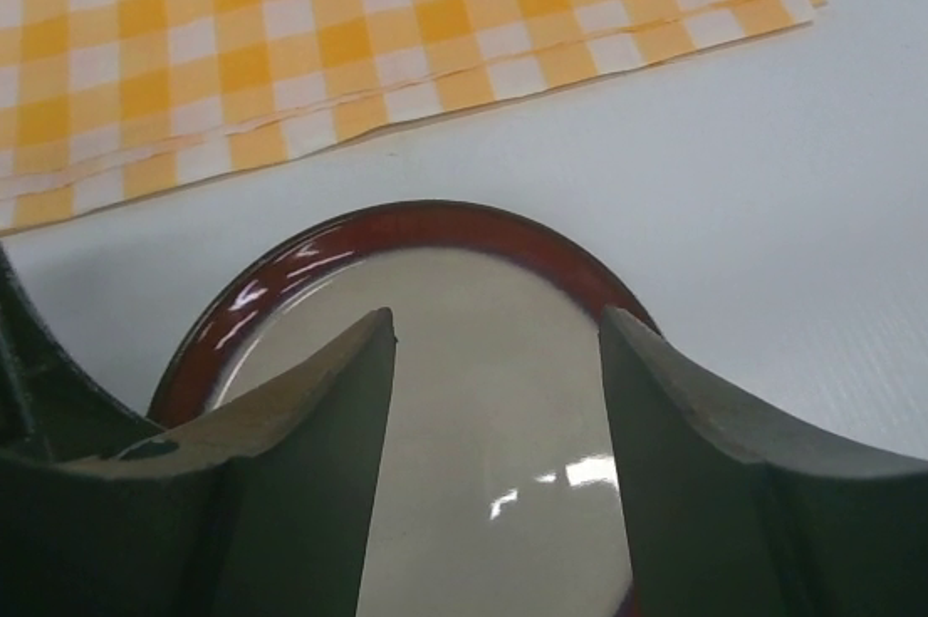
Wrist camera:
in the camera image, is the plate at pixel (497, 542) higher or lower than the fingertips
Lower.
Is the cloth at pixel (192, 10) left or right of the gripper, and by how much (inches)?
6.3 inches left.
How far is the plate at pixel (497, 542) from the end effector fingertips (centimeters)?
About 12.0 centimeters.
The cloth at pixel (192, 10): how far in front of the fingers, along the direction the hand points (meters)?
About 0.229 meters.
